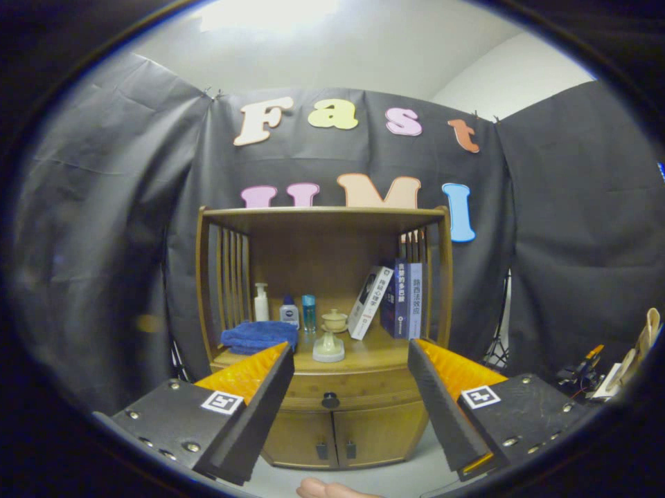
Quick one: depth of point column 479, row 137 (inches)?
39.2

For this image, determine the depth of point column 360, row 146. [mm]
940

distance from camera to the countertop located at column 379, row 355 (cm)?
48.0

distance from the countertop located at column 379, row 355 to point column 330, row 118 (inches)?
45.3

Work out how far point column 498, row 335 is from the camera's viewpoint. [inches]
35.9

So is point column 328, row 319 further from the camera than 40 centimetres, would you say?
yep

